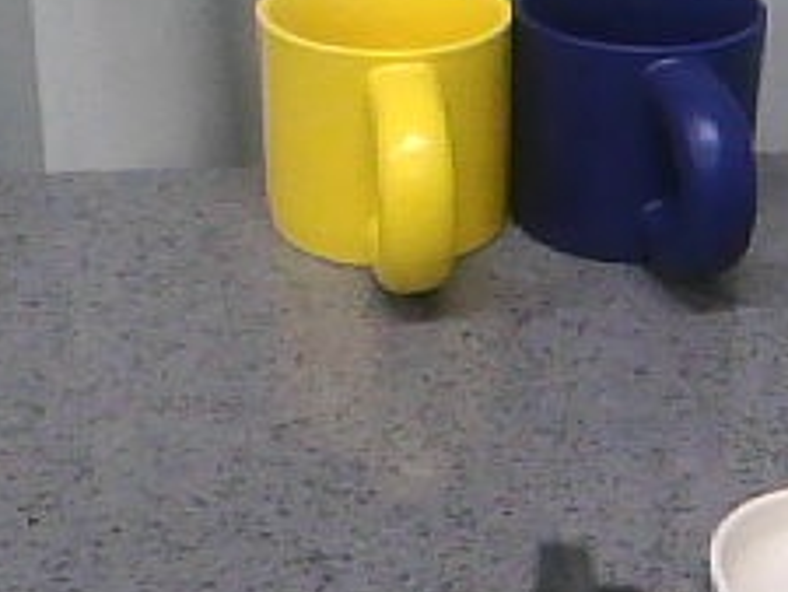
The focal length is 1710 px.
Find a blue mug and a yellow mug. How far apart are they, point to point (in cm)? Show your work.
Blue mug: pixel (635, 57), depth ≈ 56.6 cm
Yellow mug: pixel (386, 57), depth ≈ 56.1 cm
Offset in the image plane ≈ 8.2 cm
Depth offset = 56.6 − 56.1 = 0.5 cm
Straight-line distance = √(offset in the image plane² + depth offset²) = √(8.2² + 0.5²) = 8.2 cm
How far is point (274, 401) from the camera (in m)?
0.523
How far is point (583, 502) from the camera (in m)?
0.480
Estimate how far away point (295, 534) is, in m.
0.464
